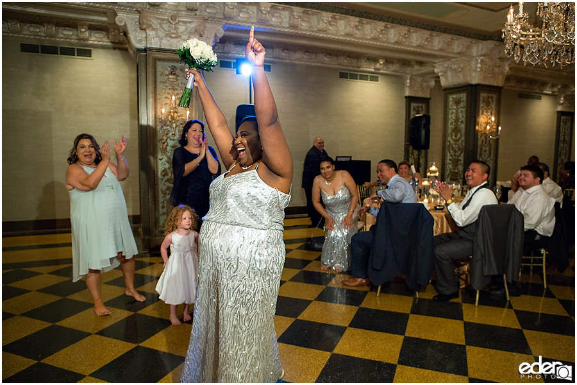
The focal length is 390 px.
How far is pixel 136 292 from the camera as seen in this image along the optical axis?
3480mm

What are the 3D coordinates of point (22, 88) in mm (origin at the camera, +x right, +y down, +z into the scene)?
(-4225, -1656, 6215)

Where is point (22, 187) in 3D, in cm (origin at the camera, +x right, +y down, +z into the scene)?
(-431, -8, 634)

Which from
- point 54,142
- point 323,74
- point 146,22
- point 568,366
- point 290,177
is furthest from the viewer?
point 323,74

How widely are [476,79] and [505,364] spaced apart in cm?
667

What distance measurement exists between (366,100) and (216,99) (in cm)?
355

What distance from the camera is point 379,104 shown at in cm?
921

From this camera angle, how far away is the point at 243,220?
64.5 inches

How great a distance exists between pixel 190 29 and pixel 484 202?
13.8ft

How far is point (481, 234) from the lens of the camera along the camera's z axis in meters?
3.30

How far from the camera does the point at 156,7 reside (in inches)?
197

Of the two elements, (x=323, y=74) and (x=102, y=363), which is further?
(x=323, y=74)

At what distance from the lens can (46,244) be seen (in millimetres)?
5633

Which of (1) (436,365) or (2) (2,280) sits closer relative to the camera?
(1) (436,365)

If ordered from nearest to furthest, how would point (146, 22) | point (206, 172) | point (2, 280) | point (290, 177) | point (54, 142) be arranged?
1. point (290, 177)
2. point (206, 172)
3. point (2, 280)
4. point (146, 22)
5. point (54, 142)

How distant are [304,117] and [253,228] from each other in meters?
6.93

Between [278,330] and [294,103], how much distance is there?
608cm

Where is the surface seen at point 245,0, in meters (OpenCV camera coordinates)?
(-0.62, -2.73, 5.58)

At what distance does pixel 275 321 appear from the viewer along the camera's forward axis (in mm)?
3016

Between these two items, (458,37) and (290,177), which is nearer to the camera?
(290,177)

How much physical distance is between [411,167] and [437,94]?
5.36 meters

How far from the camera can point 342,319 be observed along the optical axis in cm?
306

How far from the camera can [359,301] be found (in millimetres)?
3465
